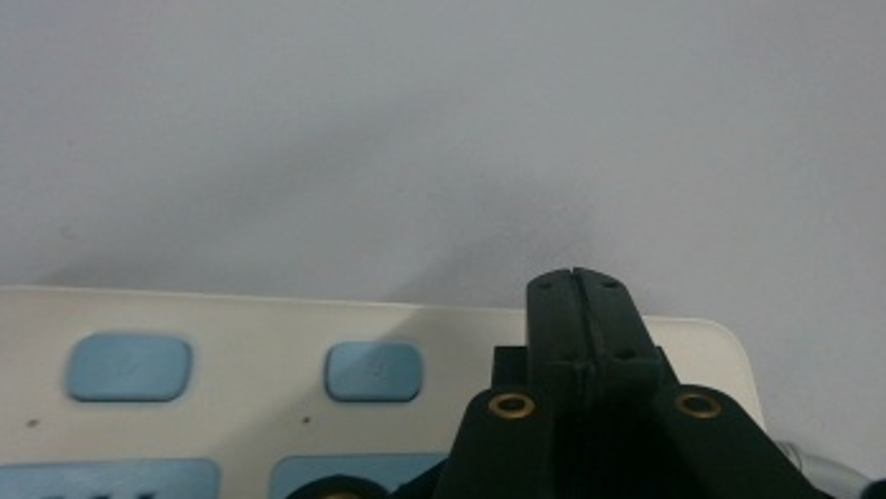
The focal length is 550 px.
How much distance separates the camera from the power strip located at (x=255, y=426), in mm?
100 mm

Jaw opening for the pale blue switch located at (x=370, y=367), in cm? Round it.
1 cm

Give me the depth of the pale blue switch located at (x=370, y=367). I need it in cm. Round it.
11 cm

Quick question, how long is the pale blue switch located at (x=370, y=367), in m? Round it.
0.02 m

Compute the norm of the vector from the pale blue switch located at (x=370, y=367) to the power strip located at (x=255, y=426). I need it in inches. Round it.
1 in

